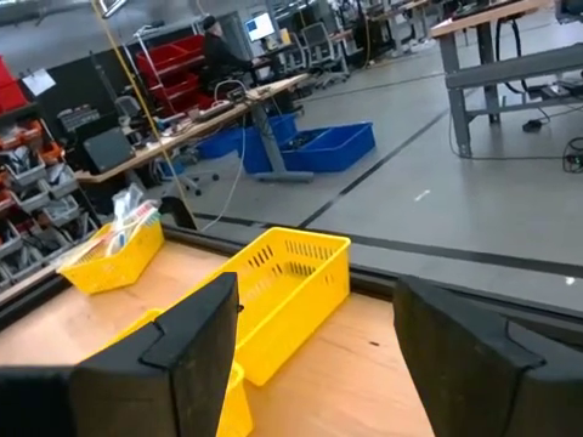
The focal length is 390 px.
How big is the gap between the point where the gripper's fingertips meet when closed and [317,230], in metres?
2.294

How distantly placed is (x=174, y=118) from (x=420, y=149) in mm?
1902

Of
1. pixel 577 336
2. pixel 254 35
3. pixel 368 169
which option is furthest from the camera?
pixel 254 35

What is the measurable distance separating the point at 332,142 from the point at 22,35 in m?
3.442

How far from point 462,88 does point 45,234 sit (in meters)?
2.519

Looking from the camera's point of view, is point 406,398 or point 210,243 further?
point 210,243

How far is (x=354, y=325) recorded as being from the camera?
342 millimetres

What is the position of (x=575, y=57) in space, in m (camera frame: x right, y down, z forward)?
(1.392, -0.792, 1.977)

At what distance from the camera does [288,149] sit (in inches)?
137.23

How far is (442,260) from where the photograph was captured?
1.748 metres

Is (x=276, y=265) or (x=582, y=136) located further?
(x=582, y=136)

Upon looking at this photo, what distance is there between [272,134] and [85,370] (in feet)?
10.595

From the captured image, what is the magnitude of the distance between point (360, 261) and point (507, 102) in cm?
166.9

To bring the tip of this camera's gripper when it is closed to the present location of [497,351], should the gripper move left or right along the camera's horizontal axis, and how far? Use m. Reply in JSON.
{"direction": "right", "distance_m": 0.027}

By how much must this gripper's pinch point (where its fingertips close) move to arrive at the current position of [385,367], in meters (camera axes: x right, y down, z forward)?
(0.064, 0.092, 0.185)

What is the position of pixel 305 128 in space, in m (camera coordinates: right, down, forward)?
(0.155, -1.046, 4.561)

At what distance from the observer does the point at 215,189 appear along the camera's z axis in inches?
150.61

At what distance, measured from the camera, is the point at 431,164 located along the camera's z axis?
267.5 centimetres

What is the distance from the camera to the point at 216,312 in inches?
3.14

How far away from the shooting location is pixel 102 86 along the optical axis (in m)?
4.270

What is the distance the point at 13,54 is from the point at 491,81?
442.1 cm

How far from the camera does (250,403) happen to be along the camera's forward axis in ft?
0.989

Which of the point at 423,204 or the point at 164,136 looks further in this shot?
the point at 164,136

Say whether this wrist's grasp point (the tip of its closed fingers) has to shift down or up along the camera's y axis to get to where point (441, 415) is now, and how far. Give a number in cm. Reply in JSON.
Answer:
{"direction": "down", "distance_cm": 2.2}

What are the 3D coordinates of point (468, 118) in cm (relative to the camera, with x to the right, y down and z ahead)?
(111.3, -63.3, 252.2)

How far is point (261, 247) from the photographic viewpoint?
42.2 centimetres

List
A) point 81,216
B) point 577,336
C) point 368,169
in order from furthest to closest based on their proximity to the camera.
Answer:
point 368,169 > point 81,216 > point 577,336
